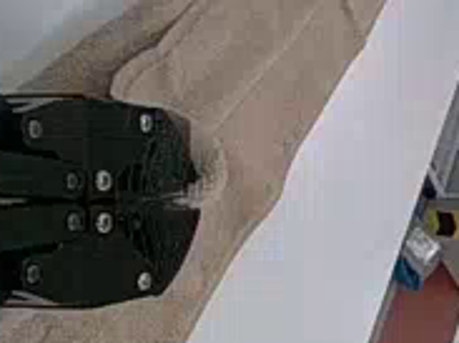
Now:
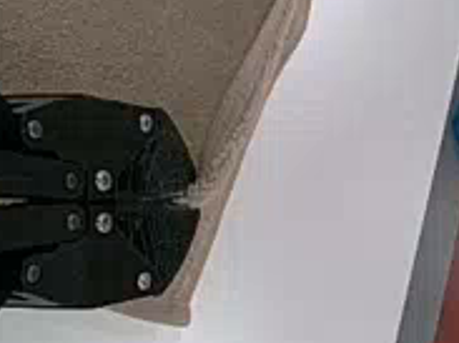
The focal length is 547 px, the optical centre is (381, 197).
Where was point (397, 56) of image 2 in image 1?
[353, 230]
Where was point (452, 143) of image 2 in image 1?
hidden
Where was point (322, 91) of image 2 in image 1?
[280, 267]
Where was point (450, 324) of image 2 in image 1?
out of view
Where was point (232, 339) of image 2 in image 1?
out of view
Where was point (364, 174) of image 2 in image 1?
out of view
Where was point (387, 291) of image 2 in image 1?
out of view
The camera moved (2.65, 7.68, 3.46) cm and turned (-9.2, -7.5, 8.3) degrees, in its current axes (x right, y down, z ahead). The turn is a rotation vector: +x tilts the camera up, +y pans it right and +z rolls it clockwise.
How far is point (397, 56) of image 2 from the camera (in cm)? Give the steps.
Match in image 1: (353, 230)
Lens distortion: small
Corrected for the turn = (353, 230) rotated by (9.2, 7.5, -8.3) degrees = (423, 141)
Disparity in y = 141 - 56 = 85 px
Pixels from centre = 141 - 197 = -56 px
Depth = (focal length · move down - pixels from centre · move ahead) / disparity = (547 · 7.68 - (-56) · 3.46) / 85 = (4200.96 - (-193.76)) / 85 = 4394.72 / 85 = 51.7 cm
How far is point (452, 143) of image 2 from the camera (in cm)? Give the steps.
Match in image 1: hidden, so can't triangulate
Depth by eye ≈ 223.6 cm
